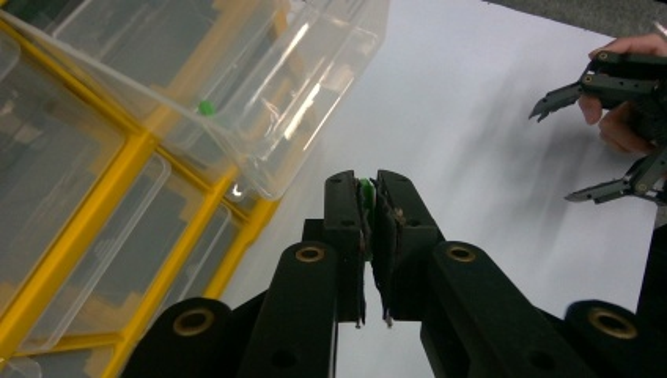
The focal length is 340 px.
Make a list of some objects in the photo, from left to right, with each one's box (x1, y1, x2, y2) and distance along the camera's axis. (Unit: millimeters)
- clear plastic drawer: [0, 35, 124, 313], 148 mm
- clear plastic drawer: [20, 154, 171, 353], 180 mm

